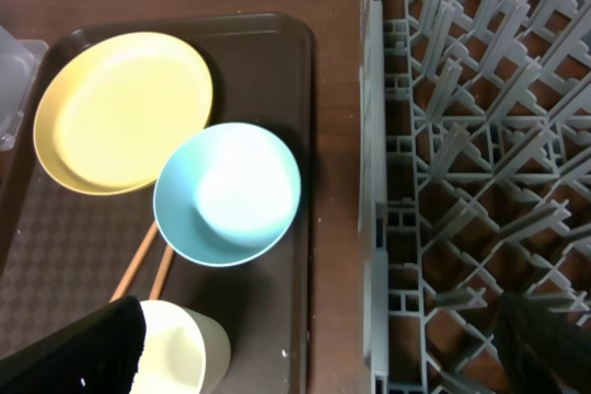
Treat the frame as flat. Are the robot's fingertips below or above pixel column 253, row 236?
below
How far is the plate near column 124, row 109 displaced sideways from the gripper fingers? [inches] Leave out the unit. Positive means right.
-7.8
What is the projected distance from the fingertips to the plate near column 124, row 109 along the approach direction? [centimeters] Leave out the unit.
29.9
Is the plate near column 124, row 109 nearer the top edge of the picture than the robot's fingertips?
yes
